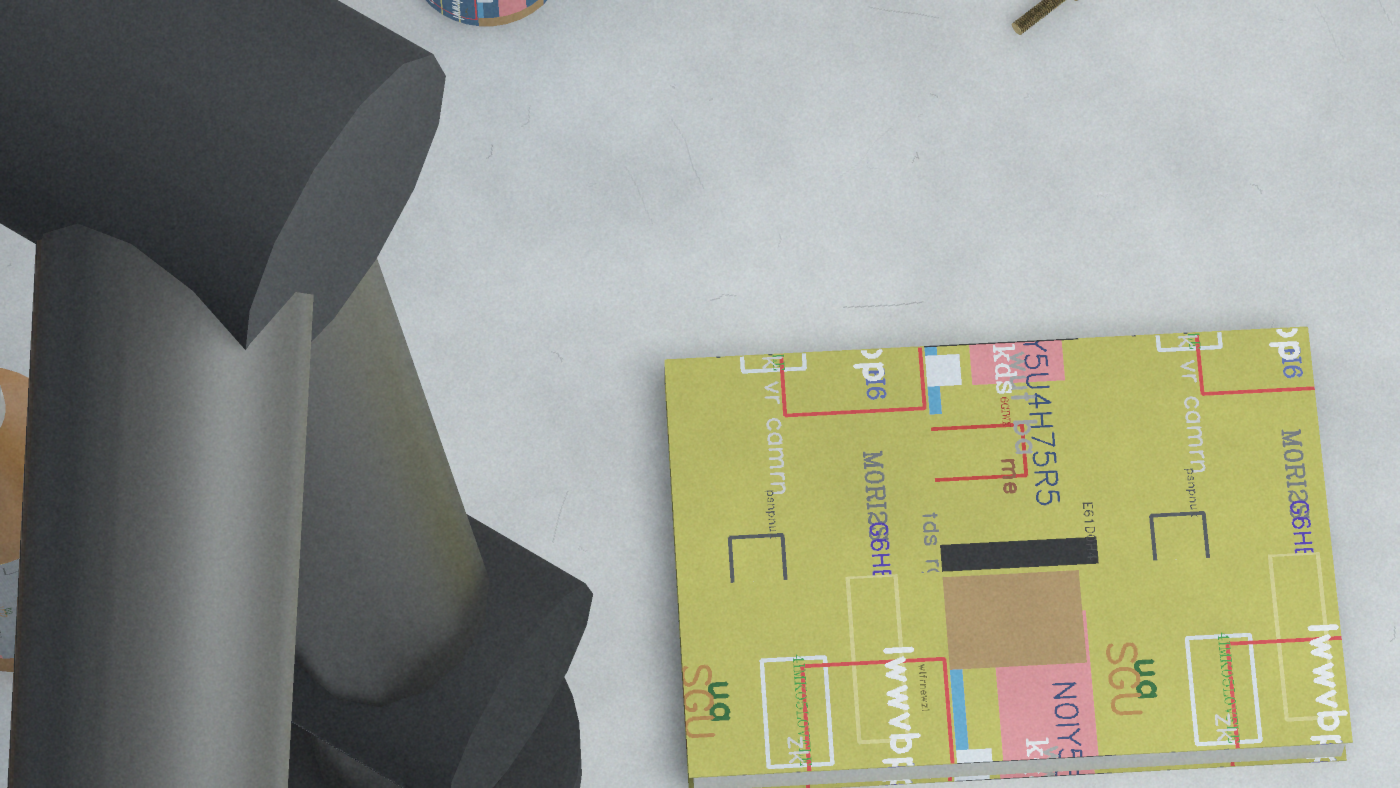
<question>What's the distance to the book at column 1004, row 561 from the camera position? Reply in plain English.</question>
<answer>In this image, the depth of the book at column 1004, row 561 is roughly 6.8 ft.</answer>
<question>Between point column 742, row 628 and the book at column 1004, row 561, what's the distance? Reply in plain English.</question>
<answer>The book at column 1004, row 561 lies at a distance from point column 742, row 628 of about 0.3 ft.</answer>
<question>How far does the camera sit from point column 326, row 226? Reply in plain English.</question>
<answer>The scene depth at point column 326, row 226 is 4.6 ft.</answer>
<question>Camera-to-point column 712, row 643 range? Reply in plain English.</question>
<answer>The distance from the camera to point column 712, row 643 comes out to 6.7 ft.</answer>
